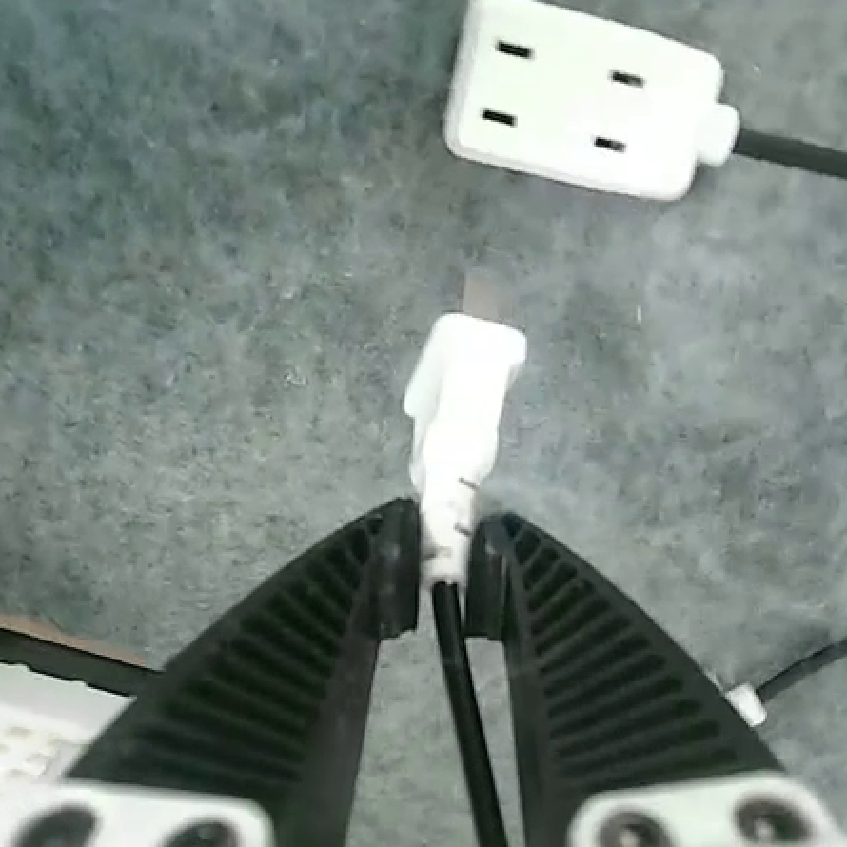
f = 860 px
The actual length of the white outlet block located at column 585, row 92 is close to 5.7 cm.
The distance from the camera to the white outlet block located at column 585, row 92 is 16.0 cm.
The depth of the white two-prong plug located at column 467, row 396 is 14.1 cm.
